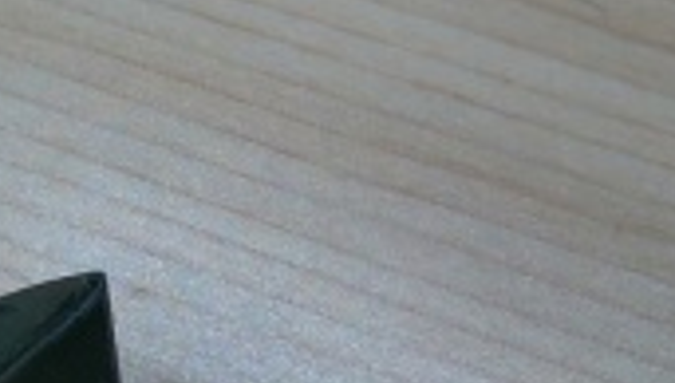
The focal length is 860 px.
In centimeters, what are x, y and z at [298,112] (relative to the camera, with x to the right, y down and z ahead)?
(-0.5, -1.1, 12.0)

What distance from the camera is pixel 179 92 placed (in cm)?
12.5

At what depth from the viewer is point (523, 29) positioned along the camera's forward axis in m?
0.123

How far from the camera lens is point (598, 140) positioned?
0.112 meters

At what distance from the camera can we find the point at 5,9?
0.136 metres

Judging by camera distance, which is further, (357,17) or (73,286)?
(357,17)

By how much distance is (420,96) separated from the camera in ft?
0.391

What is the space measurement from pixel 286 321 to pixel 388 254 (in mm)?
15

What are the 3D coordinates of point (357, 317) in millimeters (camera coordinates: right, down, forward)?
(3, 15, 104)

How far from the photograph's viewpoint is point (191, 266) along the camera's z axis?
0.362 ft

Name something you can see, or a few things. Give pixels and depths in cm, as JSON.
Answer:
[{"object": "wooden table", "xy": [511, 73], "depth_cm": 11.9}]

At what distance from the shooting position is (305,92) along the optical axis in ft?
0.400

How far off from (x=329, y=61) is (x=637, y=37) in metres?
0.044

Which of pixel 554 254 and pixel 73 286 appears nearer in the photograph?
pixel 73 286

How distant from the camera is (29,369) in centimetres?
7.3

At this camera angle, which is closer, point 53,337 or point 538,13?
point 53,337

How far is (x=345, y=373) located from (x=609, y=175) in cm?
4.3

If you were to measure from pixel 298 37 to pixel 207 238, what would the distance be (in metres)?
0.034
